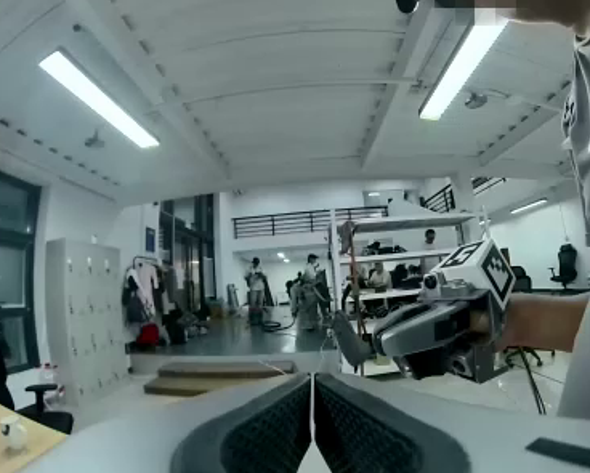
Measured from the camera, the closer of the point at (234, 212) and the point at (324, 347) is the point at (324, 347).
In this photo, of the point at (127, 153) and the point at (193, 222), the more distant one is the point at (193, 222).
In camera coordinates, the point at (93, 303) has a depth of 2.42 m.
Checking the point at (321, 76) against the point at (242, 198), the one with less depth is the point at (321, 76).
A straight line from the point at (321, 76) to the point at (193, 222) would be 4.50 m long.
